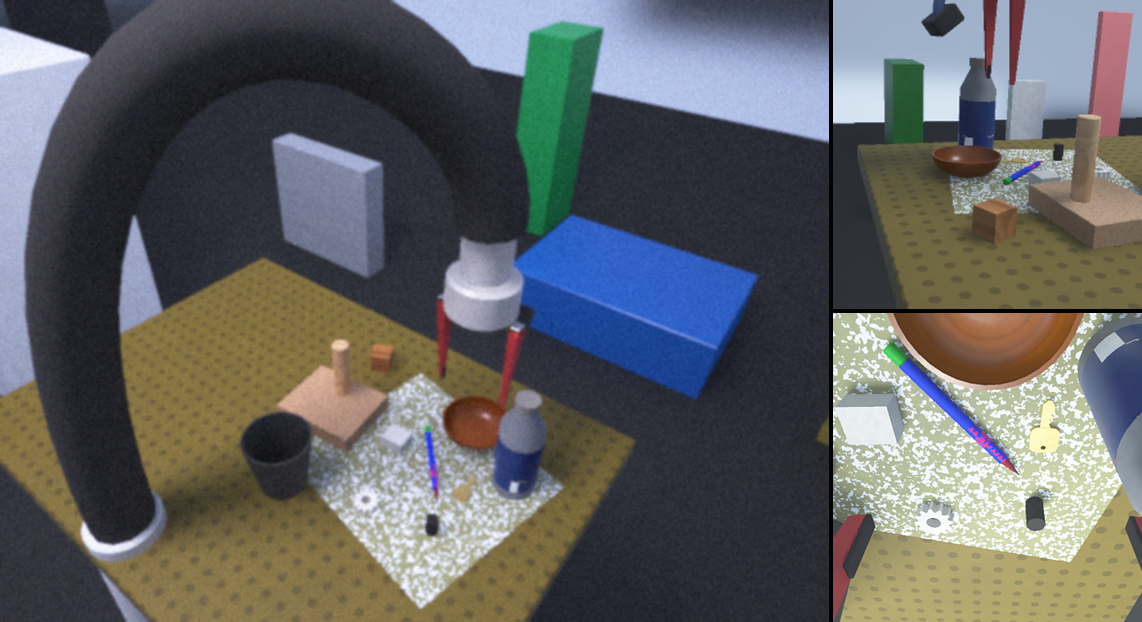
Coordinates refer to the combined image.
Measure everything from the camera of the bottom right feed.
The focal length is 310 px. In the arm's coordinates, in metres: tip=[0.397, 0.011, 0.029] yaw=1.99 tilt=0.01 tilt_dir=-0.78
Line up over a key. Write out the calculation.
Key: pixel (1045, 431)
Where the gripper would land: (1004, 387)
Error right in the picture ≈ 0.029 m
Error up in the picture ≈ -0.045 m
Picture right, in the arm's axes = (cos(yaw), sin(yaw)) = (cos(1.99), sin(1.99)) = (-0.407, 0.913)
Picture up, in the arm's axes = (-sin(yaw), cos(yaw)) = (-0.913, -0.407)
Move = error right * picture right + error up * picture up = 0.029 * (-0.407, 0.913) + (-0.045) * (-0.913, -0.407) = (0.029, 0.045) m
Target = tip + move = (0.397, 0.011) + (0.029, 0.045) = (0.426, 0.056) m
Length of the move = sqrt(0.029^2 + 0.045^2) = 0.054 m
Lined up before moving (within 0.02 m)? 0.054 >= 0.02, so no
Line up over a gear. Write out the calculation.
Gear: pixel (933, 523)
Where the gripper would land: (1004, 387)
Error right in the picture ≈ -0.063 m
Error up in the picture ≈ -0.143 m
Picture right, in the arm's axes = (cos(yaw), sin(yaw)) = (cos(1.99), sin(1.99)) = (-0.407, 0.913)
Picture up, in the arm's axes = (-sin(yaw), cos(yaw)) = (-0.913, -0.407)
Move = error right * picture right + error up * picture up = -0.063 * (-0.407, 0.913) + (-0.143) * (-0.913, -0.407) = (0.156, 0.001) m
Target = tip + move = (0.397, 0.011) + (0.156, 0.001) = (0.553, 0.012) m
Length of the move = sqrt(0.156^2 + 0.001^2) = 0.156 m
Lined up before moving (within 0.02 m)? 0.156 >= 0.02, so no
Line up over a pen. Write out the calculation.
Pen: pixel (946, 403)
Where the gripper would land: (1004, 387)
Error right in the picture ≈ -0.038 m
Error up in the picture ≈ -0.021 m
Picture right, in the arm's axes = (cos(yaw), sin(yaw)) = (cos(1.99), sin(1.99)) = (-0.407, 0.913)
Picture up, in the arm's axes = (-sin(yaw), cos(yaw)) = (-0.913, -0.407)
Move = error right * picture right + error up * picture up = -0.038 * (-0.407, 0.913) + (-0.021) * (-0.913, -0.407) = (0.035, -0.026) m
Target = tip + move = (0.397, 0.011) + (0.035, -0.026) = (0.432, -0.015) m
Length of the move = sqrt(0.035^2 + (-0.026)^2) = 0.044 m
Lined up before moving (within 0.02 m)? 0.044 >= 0.02, so no
